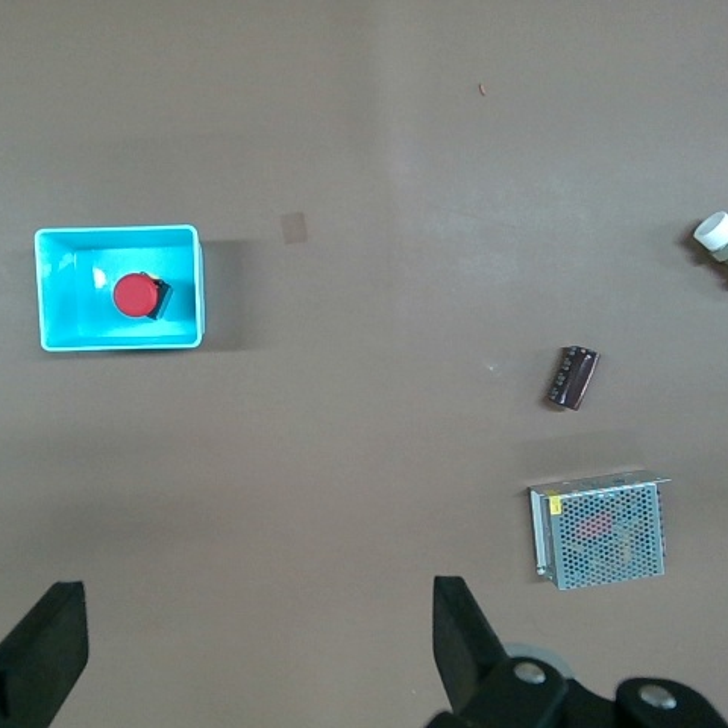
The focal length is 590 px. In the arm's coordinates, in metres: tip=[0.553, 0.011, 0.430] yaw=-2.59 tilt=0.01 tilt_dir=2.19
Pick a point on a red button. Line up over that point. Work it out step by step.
Red button: pixel (135, 291)
Where the gripper would land: (290, 389)
Gap right in the image: about -0.131 m
Gap up in the image: about 0.100 m
Image right, in the arm's axes = (cos(yaw), sin(yaw)) = (cos(-2.59), sin(-2.59)) = (-0.852, -0.524)
Image up, in the arm's axes = (-sin(yaw), cos(yaw)) = (0.524, -0.852)
Move = gap right * image right + gap up * image up = -0.131 * (-0.852, -0.524) + 0.100 * (0.524, -0.852) = (0.164, -0.017) m
Target = tip + move = (0.553, 0.011) + (0.164, -0.017) = (0.717, -0.006) m
Distance to move = sqrt(0.164^2 + (-0.017)^2) = 0.165 m
Lined up to begin with (within 0.02 m)? 0.165 >= 0.02, so no
